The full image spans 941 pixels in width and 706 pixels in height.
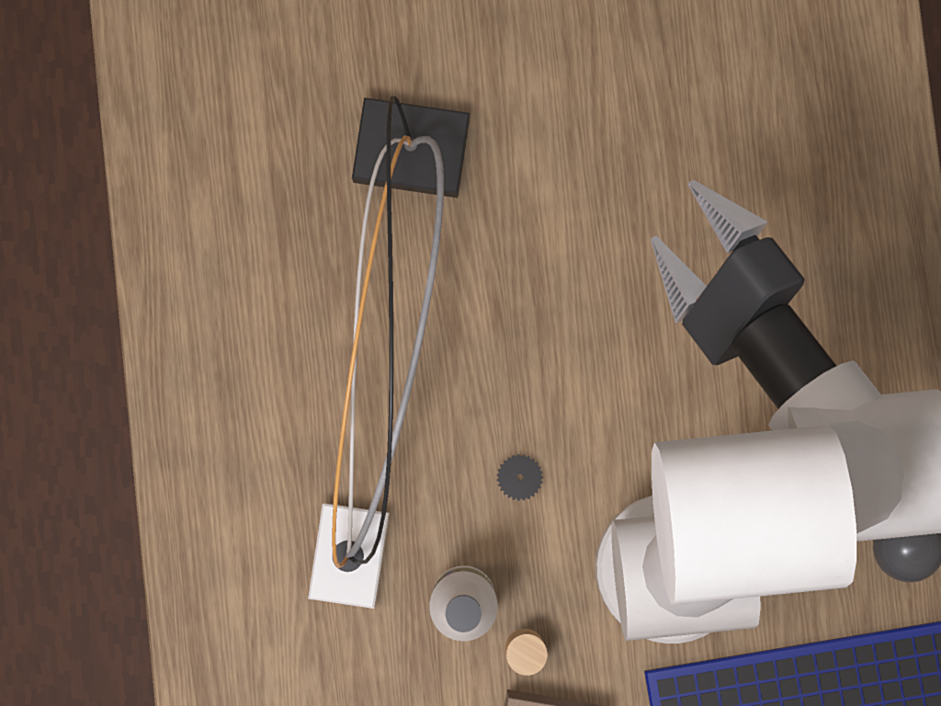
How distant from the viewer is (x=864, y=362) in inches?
69.62

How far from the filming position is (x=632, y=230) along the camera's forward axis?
1.777m

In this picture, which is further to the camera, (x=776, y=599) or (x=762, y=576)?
(x=776, y=599)

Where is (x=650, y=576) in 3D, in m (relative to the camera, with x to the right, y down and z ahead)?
(0.149, 0.186, 1.521)

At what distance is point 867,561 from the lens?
175.5 centimetres

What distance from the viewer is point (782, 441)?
1.181 m

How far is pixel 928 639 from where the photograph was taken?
1.733 m

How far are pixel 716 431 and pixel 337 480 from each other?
39.1 centimetres

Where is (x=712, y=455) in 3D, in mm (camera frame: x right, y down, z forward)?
(155, 66, 1175)

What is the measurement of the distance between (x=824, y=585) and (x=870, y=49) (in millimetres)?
772

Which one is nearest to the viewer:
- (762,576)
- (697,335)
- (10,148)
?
(762,576)

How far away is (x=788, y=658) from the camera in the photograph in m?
1.731

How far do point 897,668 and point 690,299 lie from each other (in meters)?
0.496

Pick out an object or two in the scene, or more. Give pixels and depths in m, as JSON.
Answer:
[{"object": "gear", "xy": [514, 483], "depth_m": 1.752}, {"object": "bottle", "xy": [463, 603], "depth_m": 1.522}]

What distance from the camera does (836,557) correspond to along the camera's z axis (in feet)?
3.806

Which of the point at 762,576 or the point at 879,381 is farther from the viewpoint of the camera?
the point at 879,381

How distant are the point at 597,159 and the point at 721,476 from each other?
2.218 feet

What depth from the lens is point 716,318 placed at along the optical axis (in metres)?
1.417
